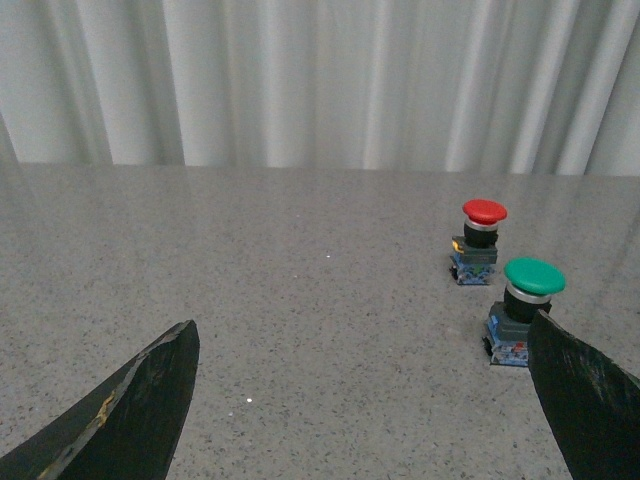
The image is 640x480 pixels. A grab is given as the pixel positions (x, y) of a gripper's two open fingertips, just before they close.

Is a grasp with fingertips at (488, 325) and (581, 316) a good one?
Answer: Yes

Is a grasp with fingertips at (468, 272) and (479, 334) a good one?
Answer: No

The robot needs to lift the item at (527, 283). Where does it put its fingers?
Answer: [[481, 304], [564, 309]]

